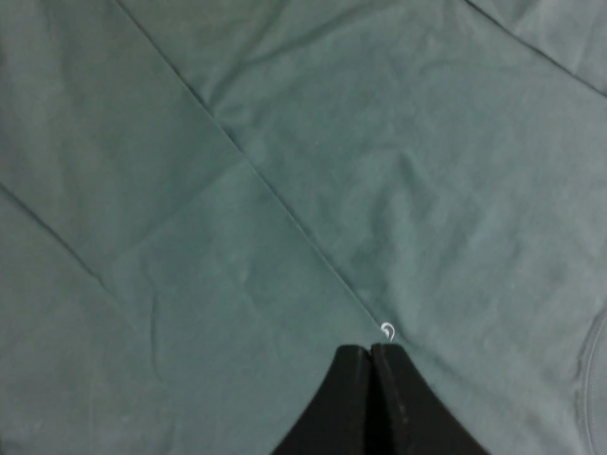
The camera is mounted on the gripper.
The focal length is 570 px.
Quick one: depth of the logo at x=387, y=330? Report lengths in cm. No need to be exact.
32 centimeters.
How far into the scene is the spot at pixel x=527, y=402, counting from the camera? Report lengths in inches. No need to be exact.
13 inches.
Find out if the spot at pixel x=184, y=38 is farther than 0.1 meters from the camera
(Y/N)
Y.
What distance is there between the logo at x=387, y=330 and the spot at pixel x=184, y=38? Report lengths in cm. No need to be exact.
20 centimeters.
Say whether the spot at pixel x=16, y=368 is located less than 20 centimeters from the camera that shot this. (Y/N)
N.
